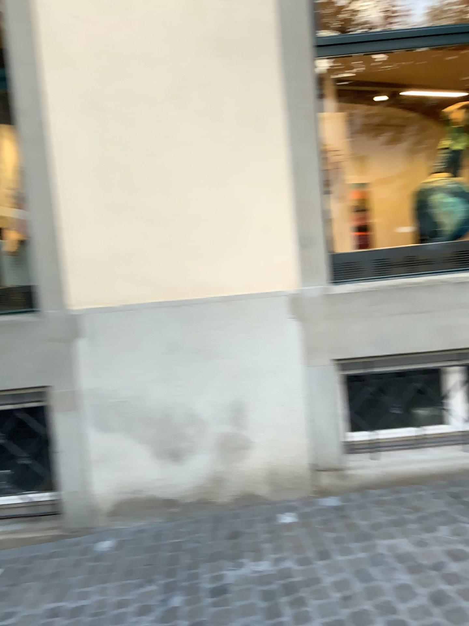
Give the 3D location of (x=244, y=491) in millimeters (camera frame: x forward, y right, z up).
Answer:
(2965, 62, -1053)

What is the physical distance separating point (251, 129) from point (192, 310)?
103 centimetres

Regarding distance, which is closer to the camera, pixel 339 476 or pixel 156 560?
pixel 156 560

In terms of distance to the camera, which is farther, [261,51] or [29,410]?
[29,410]

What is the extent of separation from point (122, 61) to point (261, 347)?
1.73m

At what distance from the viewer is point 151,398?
295 cm

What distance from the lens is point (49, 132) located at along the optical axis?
2.89 metres

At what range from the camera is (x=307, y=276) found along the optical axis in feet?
9.38

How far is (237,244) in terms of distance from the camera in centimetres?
287

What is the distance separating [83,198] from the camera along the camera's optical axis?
114 inches

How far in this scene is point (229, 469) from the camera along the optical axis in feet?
9.71

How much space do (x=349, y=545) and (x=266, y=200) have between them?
1775mm

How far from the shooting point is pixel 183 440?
296cm

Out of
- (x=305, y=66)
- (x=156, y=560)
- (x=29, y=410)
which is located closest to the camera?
(x=156, y=560)

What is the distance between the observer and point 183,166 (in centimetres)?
285

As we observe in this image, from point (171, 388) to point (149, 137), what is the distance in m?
1.40

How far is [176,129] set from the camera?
284cm

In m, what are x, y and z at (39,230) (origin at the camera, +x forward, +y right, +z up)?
(3.24, -1.21, 0.47)

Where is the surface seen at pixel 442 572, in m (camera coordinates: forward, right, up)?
(2.14, 0.86, -1.09)

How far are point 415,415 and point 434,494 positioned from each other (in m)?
0.45

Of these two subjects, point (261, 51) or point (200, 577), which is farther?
point (261, 51)

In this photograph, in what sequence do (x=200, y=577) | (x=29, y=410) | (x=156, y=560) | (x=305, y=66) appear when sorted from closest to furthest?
(x=200, y=577), (x=156, y=560), (x=305, y=66), (x=29, y=410)

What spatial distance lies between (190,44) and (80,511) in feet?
8.85
